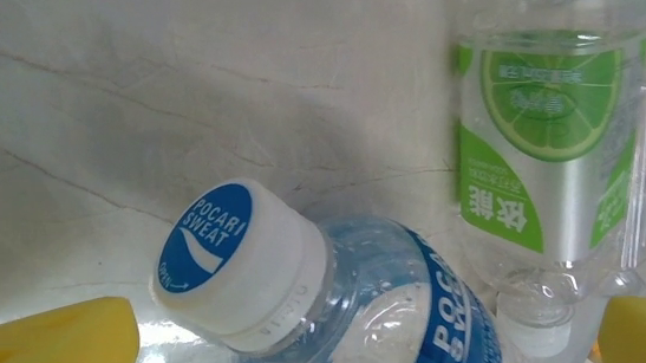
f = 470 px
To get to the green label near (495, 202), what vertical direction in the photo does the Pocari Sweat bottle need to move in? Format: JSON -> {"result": "up"}
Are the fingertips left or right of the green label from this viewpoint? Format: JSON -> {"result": "left"}
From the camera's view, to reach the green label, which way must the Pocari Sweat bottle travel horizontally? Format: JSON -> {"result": "right"}
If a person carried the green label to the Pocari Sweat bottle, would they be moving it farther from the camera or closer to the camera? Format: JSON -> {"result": "closer"}
